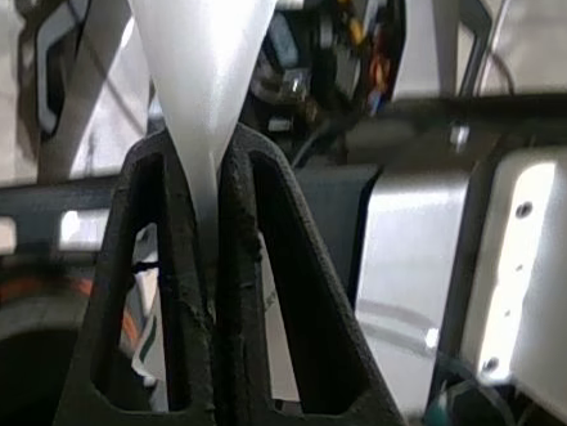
Between the point at (504, 403) and the point at (103, 143), what's closest to the camera? -> The point at (504, 403).
Going by depth from the camera, is the point at (554, 137) the nearer one relative to the point at (44, 146)? Answer yes or no. -> Yes.
The point at (400, 349) — depth? -> Approx. 42.1 centimetres.
How far from the camera would you say the point at (409, 278) is? -> Approx. 40.3 centimetres.
